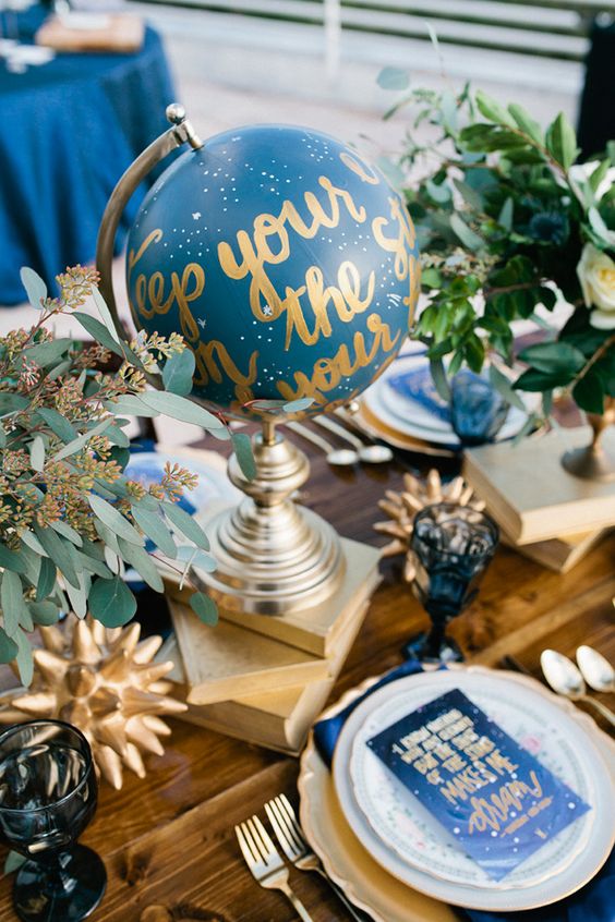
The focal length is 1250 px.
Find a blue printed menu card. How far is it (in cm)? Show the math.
Position in the image: (477, 783)
Opposite edges: (398, 722), (549, 839)
Size in pixels = √((549 - 398)² + (839 - 722)²) = 191 px
Real size ≈ 15.2 cm
Depth = focal length × real size / size in pixels = 1250 × 15.2 / 191 = 99.5 cm
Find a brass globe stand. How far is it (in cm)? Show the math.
Position in the image: (266, 519)
Opposite edges: (131, 166), (301, 610)
Size in pixels = √((301 - 131)² + (610 - 166)²) = 475 px
Real size ≈ 41.6 cm
Depth = focal length × real size / size in pixels = 1250 × 41.6 / 475 = 109.5 cm
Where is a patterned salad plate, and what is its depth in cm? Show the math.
Position in the image: (419, 822)
Opposite edges: (338, 769), (609, 789)
Size in pixels = √((609 - 338)² + (789 - 769)²) = 272 px
Real size ≈ 21.5 cm
Depth = focal length × real size / size in pixels = 1250 × 21.5 / 272 = 98.8 cm
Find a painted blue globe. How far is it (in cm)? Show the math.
Position in the image: (275, 267)
Opposite edges: (159, 180), (393, 356)
Size in pixels = √((393 - 159)² + (356 - 180)²) = 293 px
Real size ≈ 22.3 cm
Depth = focal length × real size / size in pixels = 1250 × 22.3 / 293 = 95.1 cm
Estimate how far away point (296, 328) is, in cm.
94.3
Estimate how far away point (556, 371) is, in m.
1.144
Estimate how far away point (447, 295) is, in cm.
112.6
